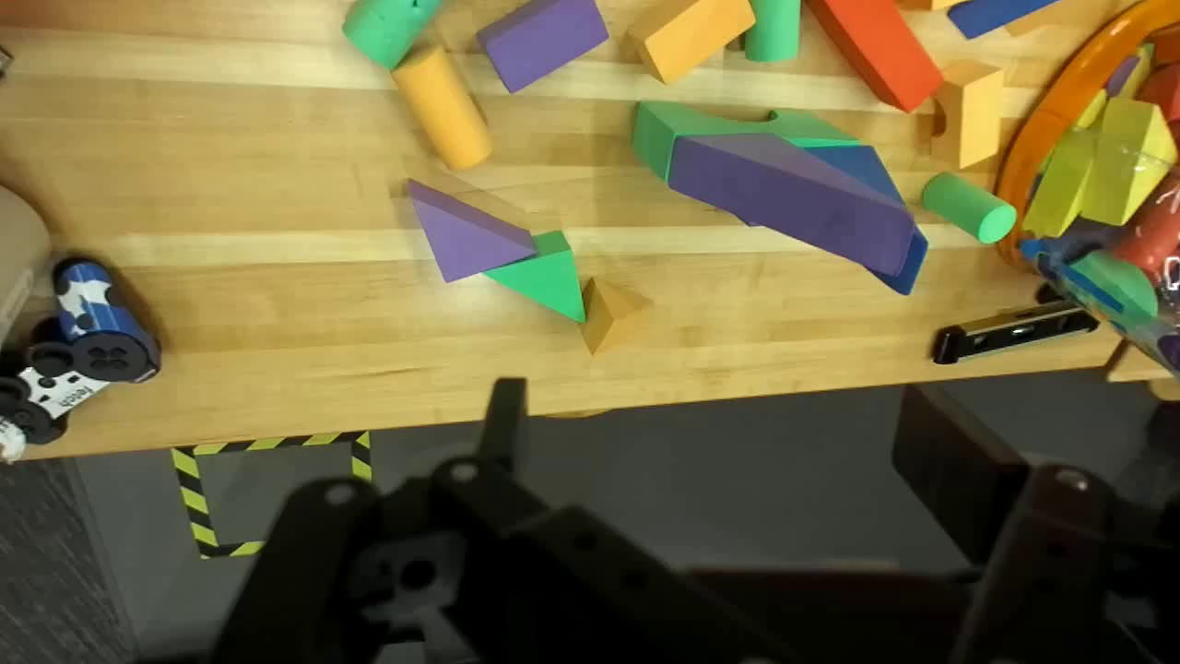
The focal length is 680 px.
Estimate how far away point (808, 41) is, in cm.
51.8
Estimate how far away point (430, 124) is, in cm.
44.8
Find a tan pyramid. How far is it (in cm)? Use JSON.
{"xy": [608, 314], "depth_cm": 53.8}
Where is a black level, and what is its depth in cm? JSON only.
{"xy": [1014, 332], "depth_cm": 74.6}
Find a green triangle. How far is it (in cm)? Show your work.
Pixel: (548, 278)
Endpoints: (532, 300), (564, 238)
Size in pixels = √((564 − 532)² + (300 − 238)²) = 70 px
Physical size ≈ 5.5 cm
Distance = focal length × physical size / size in pixels = 680 × 5.5 / 70 = 53.4 cm
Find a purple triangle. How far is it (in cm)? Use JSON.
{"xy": [465, 231], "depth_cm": 49.5}
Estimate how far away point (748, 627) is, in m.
0.074
